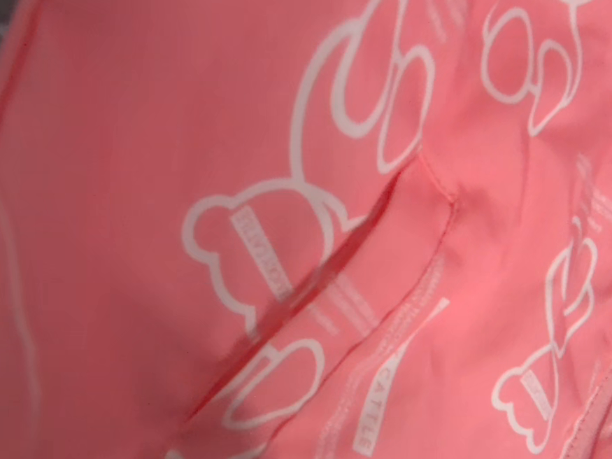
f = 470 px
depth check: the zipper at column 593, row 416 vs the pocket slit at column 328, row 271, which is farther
The zipper.
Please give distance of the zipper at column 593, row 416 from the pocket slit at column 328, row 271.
13.0 cm.
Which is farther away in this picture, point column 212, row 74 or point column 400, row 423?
Point column 400, row 423.
